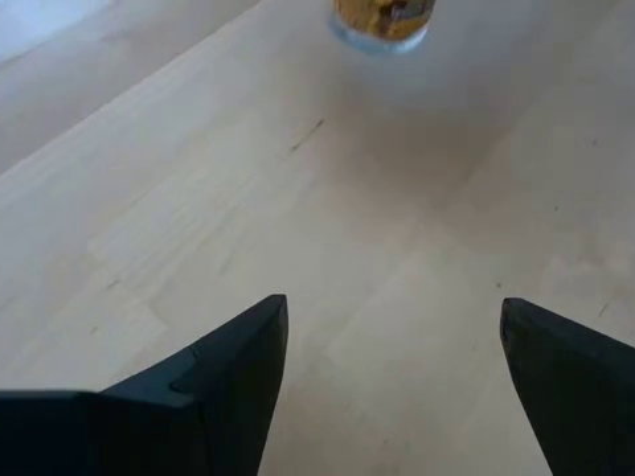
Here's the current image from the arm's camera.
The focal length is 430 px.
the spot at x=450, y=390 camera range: 147 millimeters
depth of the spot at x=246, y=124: 189 millimeters
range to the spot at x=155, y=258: 163 millimeters
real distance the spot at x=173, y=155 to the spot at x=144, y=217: 30 millimeters
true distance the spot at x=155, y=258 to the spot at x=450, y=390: 117 millimeters
